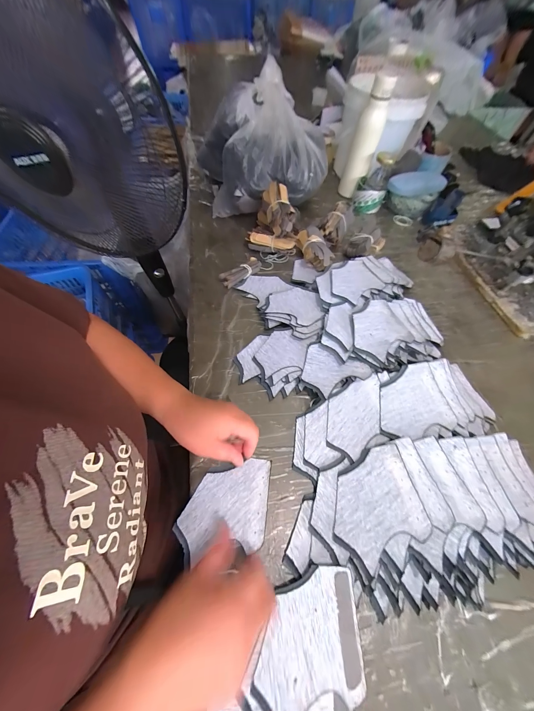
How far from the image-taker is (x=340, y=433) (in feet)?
1.19

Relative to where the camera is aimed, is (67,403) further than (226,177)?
No

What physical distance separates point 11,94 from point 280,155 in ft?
1.51

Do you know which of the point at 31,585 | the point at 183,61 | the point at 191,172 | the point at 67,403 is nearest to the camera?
the point at 31,585

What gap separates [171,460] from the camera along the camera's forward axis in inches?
14.42

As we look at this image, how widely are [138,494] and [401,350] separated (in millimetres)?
427

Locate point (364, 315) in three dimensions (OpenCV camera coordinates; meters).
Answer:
(0.175, -0.073, 0.435)

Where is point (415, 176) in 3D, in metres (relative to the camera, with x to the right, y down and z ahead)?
(0.384, -0.463, 0.628)

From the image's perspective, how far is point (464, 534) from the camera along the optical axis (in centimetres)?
27.8

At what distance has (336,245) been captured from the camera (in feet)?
1.94

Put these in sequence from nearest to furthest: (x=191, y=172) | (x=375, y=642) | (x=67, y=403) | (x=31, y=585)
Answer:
(x=31, y=585), (x=67, y=403), (x=375, y=642), (x=191, y=172)

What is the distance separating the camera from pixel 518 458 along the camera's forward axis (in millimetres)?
349

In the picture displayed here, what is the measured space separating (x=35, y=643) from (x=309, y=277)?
564mm

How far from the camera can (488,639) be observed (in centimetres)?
26.6

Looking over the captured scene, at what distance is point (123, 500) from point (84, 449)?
60 mm

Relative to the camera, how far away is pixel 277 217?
1.655ft

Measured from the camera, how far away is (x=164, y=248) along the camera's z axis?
747mm

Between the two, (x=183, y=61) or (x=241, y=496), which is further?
(x=183, y=61)

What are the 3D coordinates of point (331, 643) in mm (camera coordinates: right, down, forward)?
(67, 300, 252)

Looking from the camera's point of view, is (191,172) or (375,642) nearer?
(375,642)

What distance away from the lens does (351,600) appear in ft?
0.86

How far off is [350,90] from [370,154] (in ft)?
0.55

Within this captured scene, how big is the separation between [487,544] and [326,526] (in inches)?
6.90
